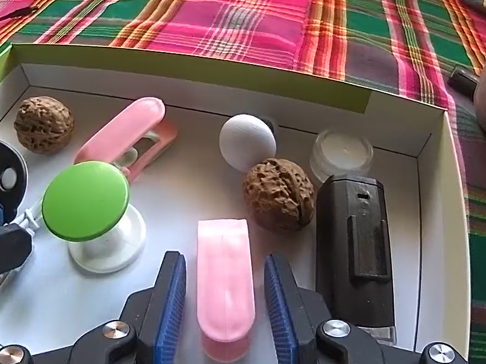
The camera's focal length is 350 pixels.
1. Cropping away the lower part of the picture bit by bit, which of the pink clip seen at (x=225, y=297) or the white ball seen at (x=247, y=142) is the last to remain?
the white ball
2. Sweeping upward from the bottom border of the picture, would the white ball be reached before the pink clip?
no
